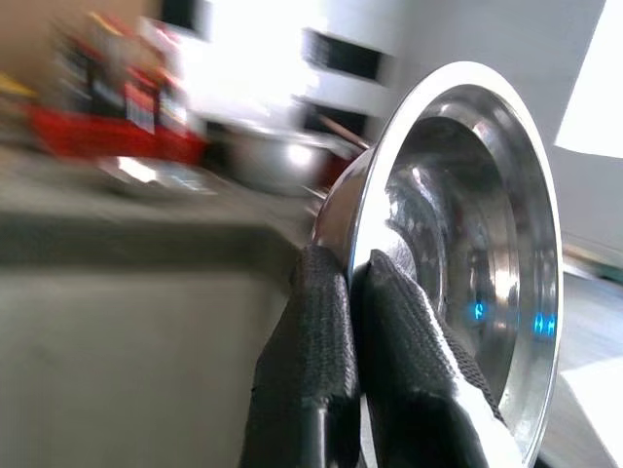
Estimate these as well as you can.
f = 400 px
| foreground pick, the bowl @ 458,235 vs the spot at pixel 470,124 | The spot at pixel 470,124. |
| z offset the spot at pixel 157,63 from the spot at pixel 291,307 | 32.5 in. |
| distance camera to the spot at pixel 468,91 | 5.1 in. |
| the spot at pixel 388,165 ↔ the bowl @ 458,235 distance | 4.4 in. |
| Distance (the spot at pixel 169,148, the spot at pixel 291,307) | 32.9 in. |
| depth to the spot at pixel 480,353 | 7.3 in. |
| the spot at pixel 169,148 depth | 32.7 in. |
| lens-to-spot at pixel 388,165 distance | 3.7 in. |
